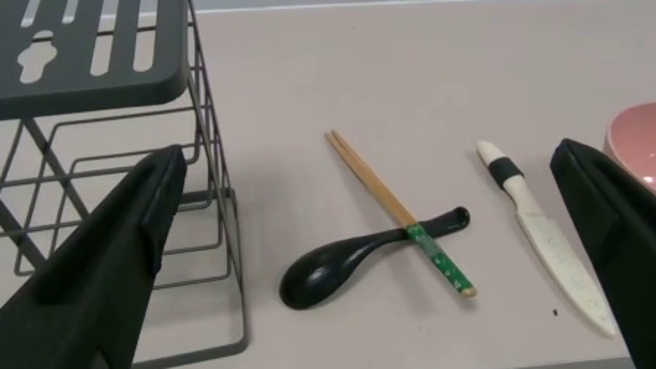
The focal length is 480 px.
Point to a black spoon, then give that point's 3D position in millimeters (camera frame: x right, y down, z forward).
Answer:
(322,271), at (-3, 60, 326)

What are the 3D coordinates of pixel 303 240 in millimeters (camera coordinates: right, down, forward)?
(-19, 45, 375)

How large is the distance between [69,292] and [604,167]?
0.117 metres

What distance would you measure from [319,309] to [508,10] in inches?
23.28

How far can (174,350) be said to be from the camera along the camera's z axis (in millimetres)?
305

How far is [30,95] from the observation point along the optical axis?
0.580 feet

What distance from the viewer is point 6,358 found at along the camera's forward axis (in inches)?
2.71

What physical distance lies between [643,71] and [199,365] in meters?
0.603

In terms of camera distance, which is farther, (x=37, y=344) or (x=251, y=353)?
(x=251, y=353)

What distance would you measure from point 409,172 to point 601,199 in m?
0.330

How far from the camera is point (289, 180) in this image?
16.85 inches

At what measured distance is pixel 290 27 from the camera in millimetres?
672

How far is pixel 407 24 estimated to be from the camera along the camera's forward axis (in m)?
0.675

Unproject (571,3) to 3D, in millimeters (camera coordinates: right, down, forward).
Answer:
(381, -282, 738)

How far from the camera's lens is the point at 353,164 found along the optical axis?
0.431m

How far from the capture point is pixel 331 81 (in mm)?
558

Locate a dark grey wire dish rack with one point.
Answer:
(63, 110)

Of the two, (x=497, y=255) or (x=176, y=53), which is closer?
(x=176, y=53)

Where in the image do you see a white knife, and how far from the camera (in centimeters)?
[543, 233], 36.5 centimeters

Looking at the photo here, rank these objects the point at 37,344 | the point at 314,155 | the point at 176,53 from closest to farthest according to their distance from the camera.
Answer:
1. the point at 37,344
2. the point at 176,53
3. the point at 314,155
